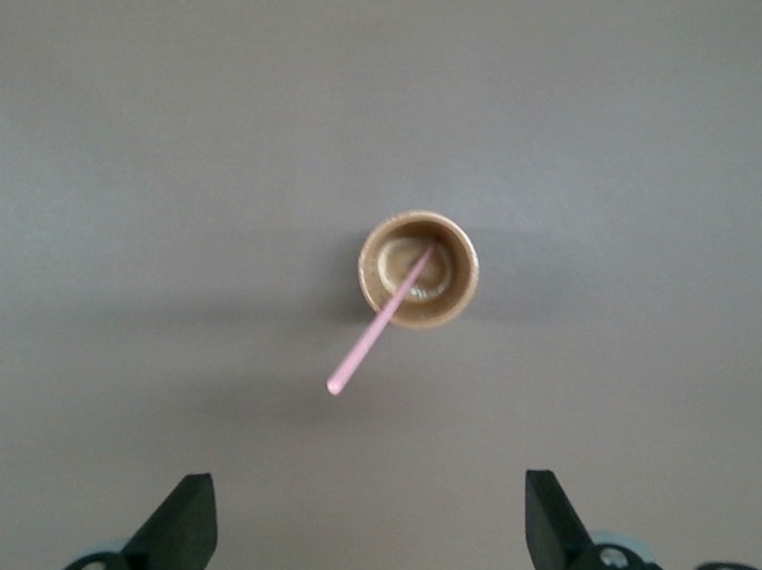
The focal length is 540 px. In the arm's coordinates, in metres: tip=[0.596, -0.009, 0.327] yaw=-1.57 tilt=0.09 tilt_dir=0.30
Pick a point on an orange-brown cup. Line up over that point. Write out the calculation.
Orange-brown cup: at (441, 291)
Spot straight below the gripper: (400, 339)
Error right in the image ≈ 0.034 m
Error up in the image ≈ 0.046 m
Image right, in the arm's axes = (cos(yaw), sin(yaw)) = (cos(-1.57), sin(-1.57)) = (0.001, -1.000)
Image up, in the arm's axes = (-sin(yaw), cos(yaw)) = (1.000, 0.001)
Move = error right × image right + error up × image up = 0.034 × (0.001, -1.000) + 0.046 × (1.000, 0.001) = (0.046, -0.034) m
Goal = tip + move = (0.596, -0.009) + (0.046, -0.034) = (0.642, -0.043) m
Distance to move = √(0.046² + (-0.034)²) = 0.057 m
Lined up to begin with (within 0.02 m)? 0.057 ≥ 0.02, so no
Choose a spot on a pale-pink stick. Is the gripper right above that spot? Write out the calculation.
Pale-pink stick: at (361, 349)
Spot straight below the gripper: (400, 339)
Error right in the image ≈ -0.018 m
Error up in the image ≈ 0.016 m
Image right, in the arm's axes = (cos(yaw), sin(yaw)) = (cos(-1.57), sin(-1.57)) = (0.001, -1.000)
Image up, in the arm's axes = (-sin(yaw), cos(yaw)) = (1.000, 0.001)
Move = error right × image right + error up × image up = -0.018 × (0.001, -1.000) + 0.016 × (1.000, 0.001) = (0.016, 0.018) m
Goal = tip + move = (0.596, -0.009) + (0.016, 0.018) = (0.612, 0.009) m
Distance to move = √(0.016² + 0.018²) = 0.024 m
Lined up (within 0.02 m)? 0.024 ≥ 0.02, so no
